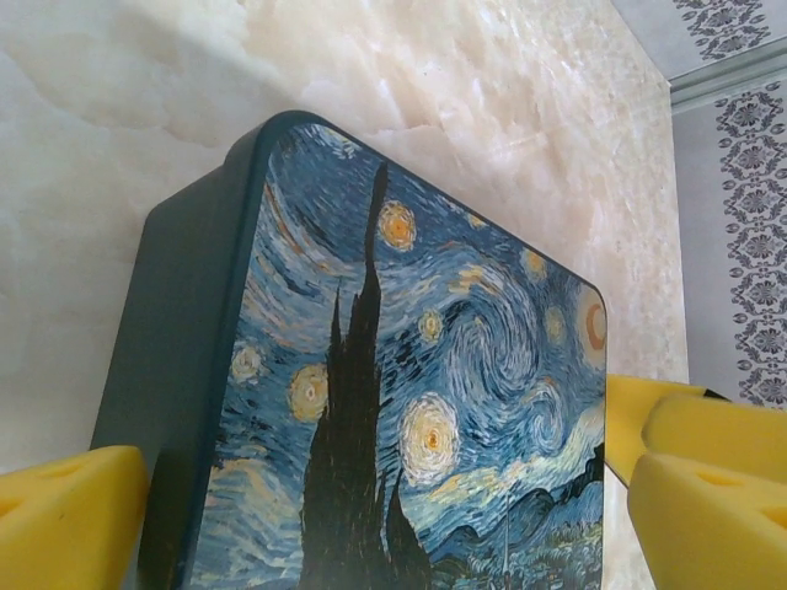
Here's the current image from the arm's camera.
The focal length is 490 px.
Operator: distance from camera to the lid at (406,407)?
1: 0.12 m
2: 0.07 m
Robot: 1
